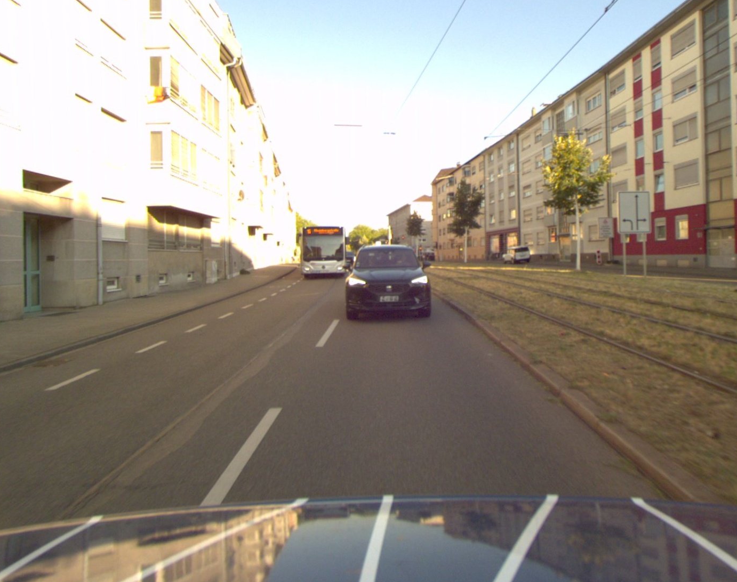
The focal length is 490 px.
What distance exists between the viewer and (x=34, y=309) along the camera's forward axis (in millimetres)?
13697

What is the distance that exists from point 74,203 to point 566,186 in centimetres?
2154

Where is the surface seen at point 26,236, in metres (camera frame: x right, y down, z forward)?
(-8.92, -1.47, 13.06)

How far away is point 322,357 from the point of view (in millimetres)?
7653

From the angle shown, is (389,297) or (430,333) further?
(389,297)

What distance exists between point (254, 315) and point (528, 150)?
48163 mm

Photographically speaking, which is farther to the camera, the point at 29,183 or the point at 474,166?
the point at 474,166

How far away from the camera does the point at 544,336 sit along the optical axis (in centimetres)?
765

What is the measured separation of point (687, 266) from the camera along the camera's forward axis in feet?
91.3

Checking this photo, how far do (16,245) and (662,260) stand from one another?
34131mm

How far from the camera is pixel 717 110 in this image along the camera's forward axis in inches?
1038

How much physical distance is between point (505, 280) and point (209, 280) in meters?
13.7

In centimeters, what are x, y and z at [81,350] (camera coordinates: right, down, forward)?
(-500, 102, 887)

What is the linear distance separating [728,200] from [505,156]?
1387 inches

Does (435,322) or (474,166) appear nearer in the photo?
(435,322)

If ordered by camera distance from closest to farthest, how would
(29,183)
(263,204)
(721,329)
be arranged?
(721,329)
(29,183)
(263,204)

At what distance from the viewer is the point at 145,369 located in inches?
294

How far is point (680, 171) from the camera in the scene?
28.9 meters

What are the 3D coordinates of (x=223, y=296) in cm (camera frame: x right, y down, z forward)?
(-529, 13, 1821)

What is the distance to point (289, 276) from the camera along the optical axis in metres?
31.1

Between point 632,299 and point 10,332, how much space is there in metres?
14.1

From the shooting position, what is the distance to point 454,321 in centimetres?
1029

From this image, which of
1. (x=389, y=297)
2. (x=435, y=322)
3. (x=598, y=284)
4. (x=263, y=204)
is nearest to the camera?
(x=435, y=322)
